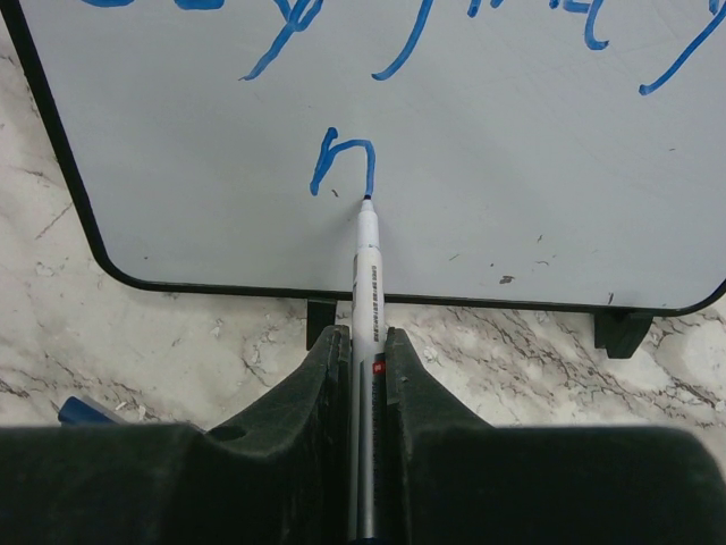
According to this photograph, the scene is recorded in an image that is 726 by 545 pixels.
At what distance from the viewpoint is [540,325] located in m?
0.270

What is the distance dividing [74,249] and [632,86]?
0.828ft

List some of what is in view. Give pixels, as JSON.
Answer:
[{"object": "white marker", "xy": [368, 273]}]

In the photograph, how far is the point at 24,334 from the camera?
0.772 feet

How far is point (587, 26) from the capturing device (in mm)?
151

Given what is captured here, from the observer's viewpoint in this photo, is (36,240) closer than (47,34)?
No

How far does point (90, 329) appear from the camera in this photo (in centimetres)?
23.9

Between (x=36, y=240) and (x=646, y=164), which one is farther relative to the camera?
(x=36, y=240)

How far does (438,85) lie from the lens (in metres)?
0.164

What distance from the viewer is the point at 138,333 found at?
24.2cm

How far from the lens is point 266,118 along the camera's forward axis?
17.3 centimetres

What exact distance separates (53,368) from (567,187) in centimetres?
24.1

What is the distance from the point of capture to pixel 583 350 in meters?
0.271

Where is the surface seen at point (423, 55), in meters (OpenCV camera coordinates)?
(0.020, -0.070, 0.158)

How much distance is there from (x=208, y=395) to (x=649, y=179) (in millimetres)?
217

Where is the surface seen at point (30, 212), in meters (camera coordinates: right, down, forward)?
(-0.162, -0.029, 0.247)

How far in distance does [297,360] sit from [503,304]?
10.7 cm

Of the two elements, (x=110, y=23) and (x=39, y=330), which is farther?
(x=39, y=330)
